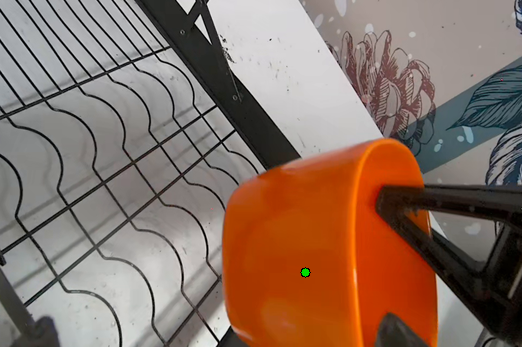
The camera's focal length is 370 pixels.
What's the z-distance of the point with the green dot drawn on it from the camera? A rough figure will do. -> 169 millimetres
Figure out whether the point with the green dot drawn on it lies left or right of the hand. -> right
